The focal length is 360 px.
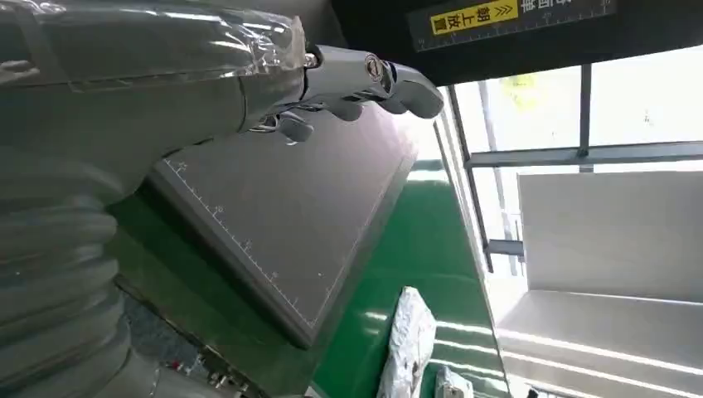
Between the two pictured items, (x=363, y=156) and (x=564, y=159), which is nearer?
(x=363, y=156)

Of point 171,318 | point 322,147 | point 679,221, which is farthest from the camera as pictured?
point 679,221

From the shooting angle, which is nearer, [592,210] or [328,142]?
[328,142]

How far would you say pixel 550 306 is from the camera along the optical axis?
3212 millimetres

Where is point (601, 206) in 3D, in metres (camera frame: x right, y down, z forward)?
(1.746, 0.046, 2.509)

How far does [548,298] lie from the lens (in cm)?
325.7

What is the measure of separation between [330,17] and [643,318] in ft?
11.60

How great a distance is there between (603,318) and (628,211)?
42.13 inches

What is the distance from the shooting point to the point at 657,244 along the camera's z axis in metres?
2.50

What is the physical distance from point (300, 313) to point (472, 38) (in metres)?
0.35

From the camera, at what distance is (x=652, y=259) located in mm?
2590

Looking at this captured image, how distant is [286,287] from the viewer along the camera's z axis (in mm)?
366

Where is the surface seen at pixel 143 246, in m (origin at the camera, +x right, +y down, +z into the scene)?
(-0.168, 0.036, 0.277)

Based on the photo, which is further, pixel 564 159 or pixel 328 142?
pixel 564 159

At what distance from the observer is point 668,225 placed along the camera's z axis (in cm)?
238.0

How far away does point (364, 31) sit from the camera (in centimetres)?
43.4

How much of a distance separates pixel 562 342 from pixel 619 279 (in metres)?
0.71

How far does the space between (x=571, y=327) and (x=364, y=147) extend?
3336 millimetres

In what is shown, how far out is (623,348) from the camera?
9.132ft

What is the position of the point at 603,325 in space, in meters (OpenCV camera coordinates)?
(2.055, 1.044, 2.927)

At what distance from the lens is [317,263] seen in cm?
41.3

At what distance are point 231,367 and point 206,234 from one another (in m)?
0.15

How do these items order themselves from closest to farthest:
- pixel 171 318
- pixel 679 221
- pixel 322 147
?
pixel 171 318 < pixel 322 147 < pixel 679 221
